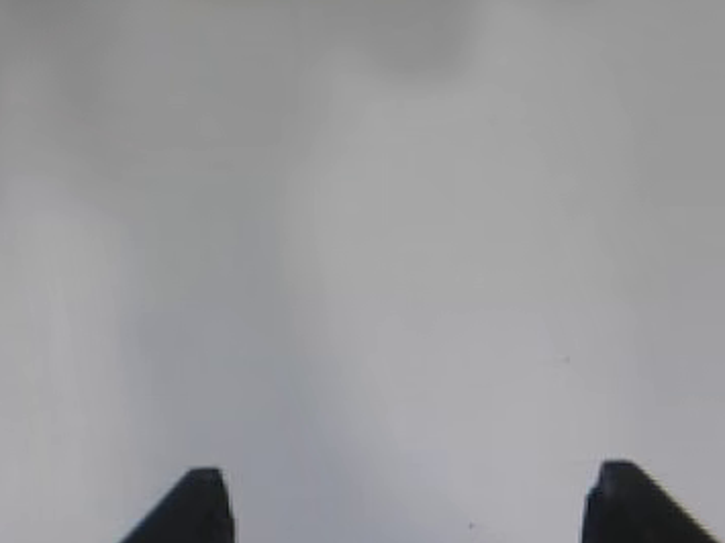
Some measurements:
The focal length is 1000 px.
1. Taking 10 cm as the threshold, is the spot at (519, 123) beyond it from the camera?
yes
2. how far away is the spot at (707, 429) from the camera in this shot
26.3 cm
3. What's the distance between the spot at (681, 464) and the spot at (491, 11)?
12.9 cm
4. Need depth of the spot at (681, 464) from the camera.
26.5 cm
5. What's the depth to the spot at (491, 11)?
24.9 cm
